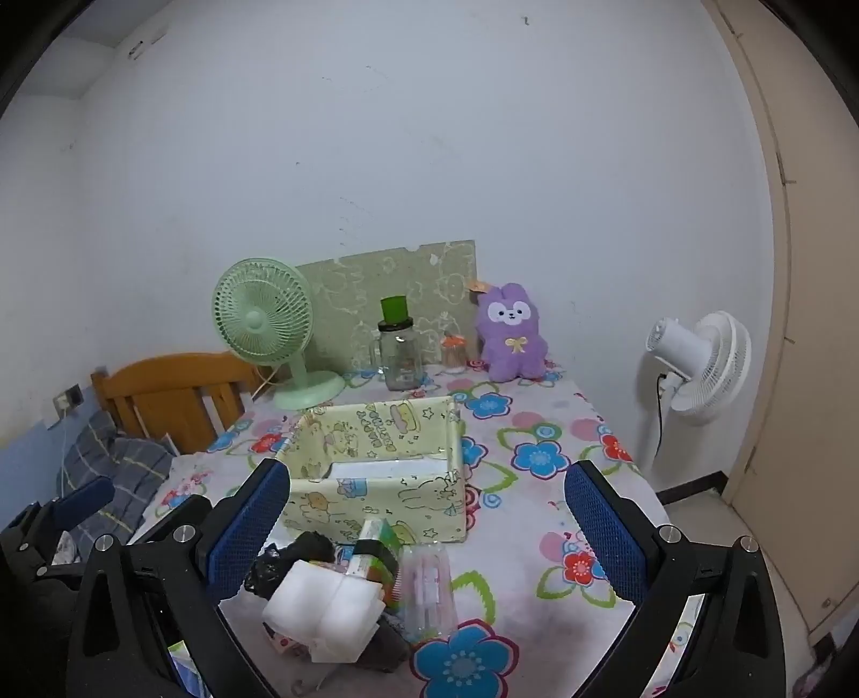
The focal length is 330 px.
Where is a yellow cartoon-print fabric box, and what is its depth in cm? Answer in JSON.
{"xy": [374, 459], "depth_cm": 43.3}
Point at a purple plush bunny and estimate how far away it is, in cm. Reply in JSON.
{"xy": [508, 318], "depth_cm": 65.4}
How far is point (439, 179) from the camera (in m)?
0.649
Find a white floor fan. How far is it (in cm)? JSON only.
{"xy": [708, 357], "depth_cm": 55.3}
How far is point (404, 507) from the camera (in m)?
0.283
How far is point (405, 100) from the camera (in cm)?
57.4
